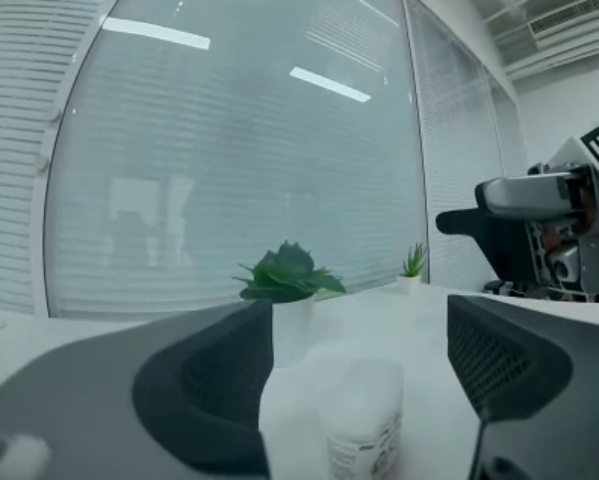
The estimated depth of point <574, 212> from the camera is 98 millimetres.
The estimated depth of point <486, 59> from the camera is 1161 millimetres.
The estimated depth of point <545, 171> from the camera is 138 millimetres.
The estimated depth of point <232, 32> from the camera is 457 millimetres.
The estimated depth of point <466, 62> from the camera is 989 millimetres.
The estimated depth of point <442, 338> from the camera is 318 millimetres.
